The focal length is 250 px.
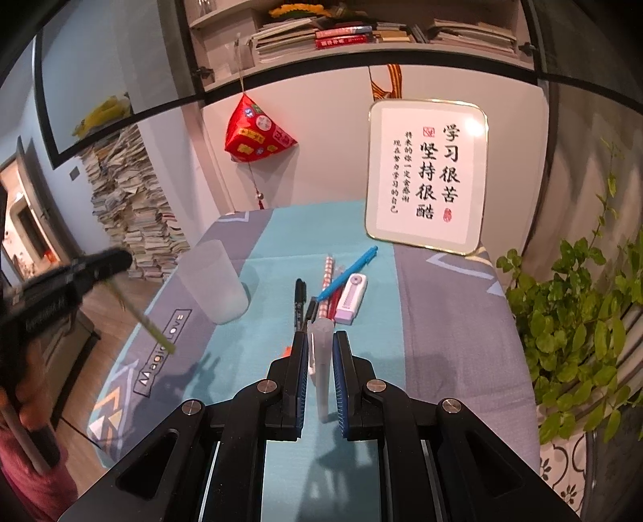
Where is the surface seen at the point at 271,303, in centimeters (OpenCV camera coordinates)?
(-6.7, 4.1, 34.0)

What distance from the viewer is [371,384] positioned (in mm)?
78

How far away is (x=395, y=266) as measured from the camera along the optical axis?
1.146ft

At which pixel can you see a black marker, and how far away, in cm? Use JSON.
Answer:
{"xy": [299, 298], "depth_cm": 32.8}

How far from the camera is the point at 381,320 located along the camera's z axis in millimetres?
288

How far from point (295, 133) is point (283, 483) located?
73.9 cm

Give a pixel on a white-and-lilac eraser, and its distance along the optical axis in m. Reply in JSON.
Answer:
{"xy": [350, 298], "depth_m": 0.303}

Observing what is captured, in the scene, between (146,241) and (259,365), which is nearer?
(259,365)

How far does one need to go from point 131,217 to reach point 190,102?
0.84m

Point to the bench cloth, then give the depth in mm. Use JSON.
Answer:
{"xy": [281, 249], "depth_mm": 435}

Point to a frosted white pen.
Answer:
[321,369]

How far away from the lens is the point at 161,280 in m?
1.34

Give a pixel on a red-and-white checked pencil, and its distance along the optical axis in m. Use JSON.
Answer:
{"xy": [327, 273], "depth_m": 0.353}

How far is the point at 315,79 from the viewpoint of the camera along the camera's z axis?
0.49 meters

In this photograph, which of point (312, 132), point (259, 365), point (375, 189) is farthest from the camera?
point (312, 132)

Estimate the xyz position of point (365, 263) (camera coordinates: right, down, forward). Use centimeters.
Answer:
(6.9, -1.7, 36.5)

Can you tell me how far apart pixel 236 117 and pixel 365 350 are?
2.035 ft

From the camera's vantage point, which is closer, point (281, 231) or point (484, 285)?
point (484, 285)

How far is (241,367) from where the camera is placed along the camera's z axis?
0.887ft

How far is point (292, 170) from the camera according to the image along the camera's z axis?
69.8 cm

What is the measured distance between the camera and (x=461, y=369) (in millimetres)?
216

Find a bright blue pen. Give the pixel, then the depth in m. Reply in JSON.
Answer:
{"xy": [349, 273], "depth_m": 0.337}

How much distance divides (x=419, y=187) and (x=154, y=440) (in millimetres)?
399
